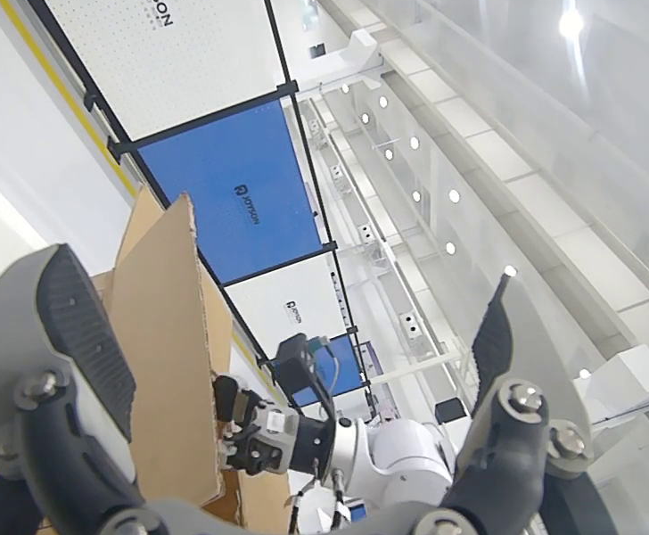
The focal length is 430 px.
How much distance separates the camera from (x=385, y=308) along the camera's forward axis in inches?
288.29

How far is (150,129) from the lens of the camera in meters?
2.470

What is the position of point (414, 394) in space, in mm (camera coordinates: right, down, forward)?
(1381, 1967, 6745)

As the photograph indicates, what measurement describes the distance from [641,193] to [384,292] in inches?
149.25

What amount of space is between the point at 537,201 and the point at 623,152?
1.130 metres

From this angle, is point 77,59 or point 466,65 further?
point 466,65

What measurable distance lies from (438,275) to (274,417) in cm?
749.7

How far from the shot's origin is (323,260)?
3714 mm

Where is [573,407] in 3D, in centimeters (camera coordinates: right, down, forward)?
(5.0, 2.8, 8.8)

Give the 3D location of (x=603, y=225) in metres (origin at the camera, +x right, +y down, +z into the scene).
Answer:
(3.407, -0.516, 5.382)

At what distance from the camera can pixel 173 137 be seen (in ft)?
8.346

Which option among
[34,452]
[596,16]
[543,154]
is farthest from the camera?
[543,154]

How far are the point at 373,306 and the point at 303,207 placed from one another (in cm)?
434.7

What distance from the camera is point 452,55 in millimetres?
6621

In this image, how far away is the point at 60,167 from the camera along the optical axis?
183.8 centimetres

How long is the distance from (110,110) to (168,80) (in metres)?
0.381

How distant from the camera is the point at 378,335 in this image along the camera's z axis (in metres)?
7.127

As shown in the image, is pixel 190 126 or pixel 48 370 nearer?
pixel 48 370

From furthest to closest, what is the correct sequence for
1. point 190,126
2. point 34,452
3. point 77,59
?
point 190,126
point 77,59
point 34,452

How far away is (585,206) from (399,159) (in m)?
3.477

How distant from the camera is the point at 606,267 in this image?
516.8 centimetres

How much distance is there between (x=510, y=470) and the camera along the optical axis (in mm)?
73
